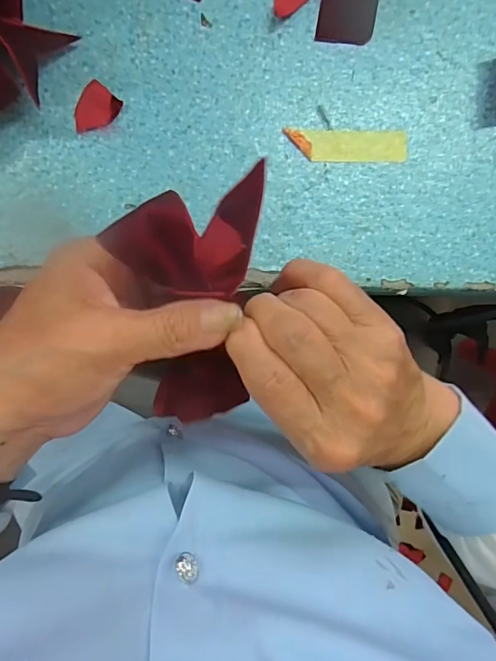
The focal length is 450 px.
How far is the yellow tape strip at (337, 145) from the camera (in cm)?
26.5
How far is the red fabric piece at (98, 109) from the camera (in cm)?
25.1
